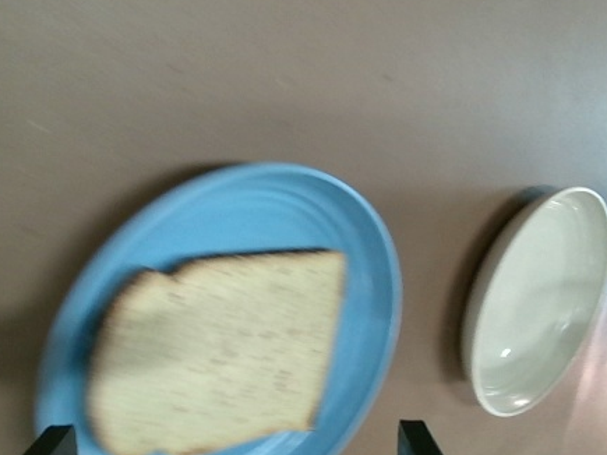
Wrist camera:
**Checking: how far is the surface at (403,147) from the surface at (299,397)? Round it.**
6 in

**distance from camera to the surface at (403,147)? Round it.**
13 in

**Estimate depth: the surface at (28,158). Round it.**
8 in

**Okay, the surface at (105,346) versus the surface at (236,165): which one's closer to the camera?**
The surface at (105,346)

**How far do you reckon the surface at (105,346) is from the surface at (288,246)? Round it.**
4 in

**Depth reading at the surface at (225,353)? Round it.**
11 in

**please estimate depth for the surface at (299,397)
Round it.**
12 in

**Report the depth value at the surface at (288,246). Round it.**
11 in

